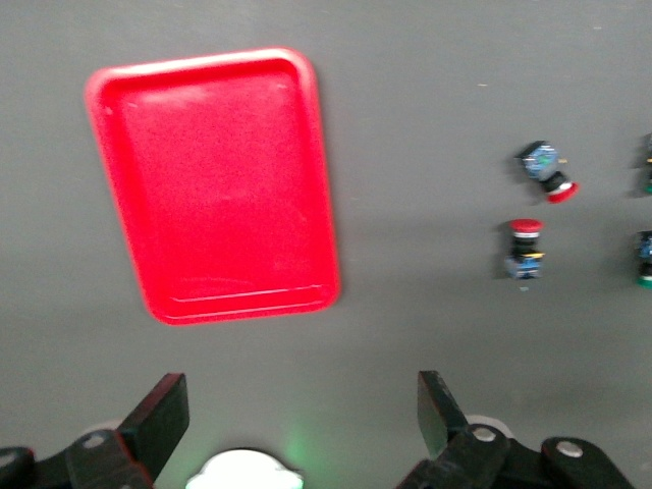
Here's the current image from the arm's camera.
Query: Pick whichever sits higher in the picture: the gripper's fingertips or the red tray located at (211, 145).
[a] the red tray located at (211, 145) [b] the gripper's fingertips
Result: [a] the red tray located at (211, 145)
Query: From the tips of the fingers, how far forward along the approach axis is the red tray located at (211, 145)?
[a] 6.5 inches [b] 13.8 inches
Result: [b] 13.8 inches
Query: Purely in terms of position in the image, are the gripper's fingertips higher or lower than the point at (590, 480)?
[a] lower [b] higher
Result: [b] higher
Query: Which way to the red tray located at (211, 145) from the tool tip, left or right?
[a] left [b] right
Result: [a] left
